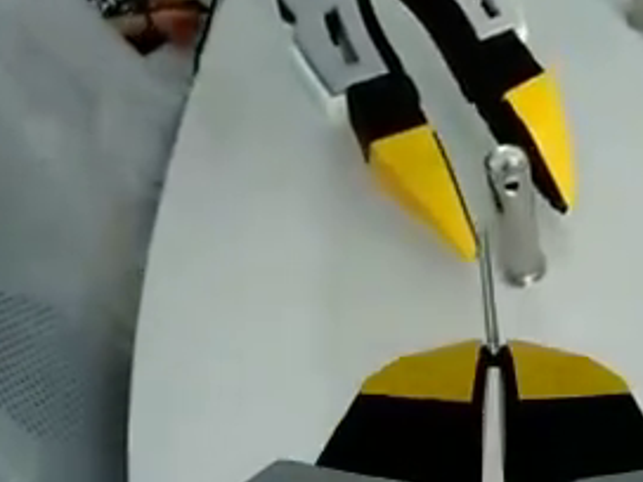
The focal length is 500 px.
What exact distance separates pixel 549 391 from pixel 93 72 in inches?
13.29

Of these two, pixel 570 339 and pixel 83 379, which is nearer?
pixel 570 339

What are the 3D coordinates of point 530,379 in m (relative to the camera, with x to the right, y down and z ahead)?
(0.040, 0.030, 0.093)

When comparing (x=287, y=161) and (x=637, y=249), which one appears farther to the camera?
(x=287, y=161)

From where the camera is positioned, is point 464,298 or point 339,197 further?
point 339,197

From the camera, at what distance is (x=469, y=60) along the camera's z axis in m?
0.17

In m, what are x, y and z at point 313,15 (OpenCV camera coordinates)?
(-0.006, -0.080, 0.169)

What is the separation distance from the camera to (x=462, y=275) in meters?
0.20

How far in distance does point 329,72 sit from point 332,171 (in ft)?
0.32

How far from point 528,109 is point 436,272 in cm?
7.7

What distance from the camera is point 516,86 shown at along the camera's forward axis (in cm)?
15.8

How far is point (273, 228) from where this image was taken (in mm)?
251

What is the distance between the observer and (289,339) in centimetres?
20.9

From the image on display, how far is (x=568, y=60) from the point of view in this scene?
24.7 centimetres

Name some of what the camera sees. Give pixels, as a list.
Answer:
- cotter pin (488, 301)

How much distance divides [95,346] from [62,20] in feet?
0.70

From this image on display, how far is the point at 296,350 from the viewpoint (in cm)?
20.4

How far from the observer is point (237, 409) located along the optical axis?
0.648 ft
